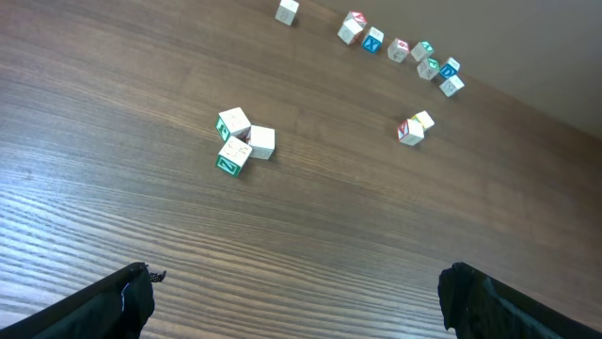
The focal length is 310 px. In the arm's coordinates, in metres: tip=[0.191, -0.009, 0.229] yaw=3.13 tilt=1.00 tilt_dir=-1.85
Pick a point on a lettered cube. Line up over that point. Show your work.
Lettered cube: pixel (261, 136)
Where the gripper would land: (205, 314)
Gap right in the picture: about 0.035 m
Gap up in the picture: about 0.199 m
Picture right, in the arm's axes = (cos(yaw), sin(yaw)) = (cos(3.13), sin(3.13)) = (-1.000, 0.012)
Picture up, in the arm's axes = (-sin(yaw), cos(yaw)) = (-0.012, -1.000)
Move = gap right * picture right + gap up * picture up = 0.035 * (-1.000, 0.012) + 0.199 * (-0.012, -1.000) = (-0.037, -0.199) m
Target = tip + move = (0.191, -0.009) + (-0.037, -0.199) = (0.154, -0.208) m
Distance to move = sqrt((-0.037)^2 + (-0.199)^2) = 0.202 m
Lined up to begin with (within 0.02 m)? 0.202 >= 0.02, so no
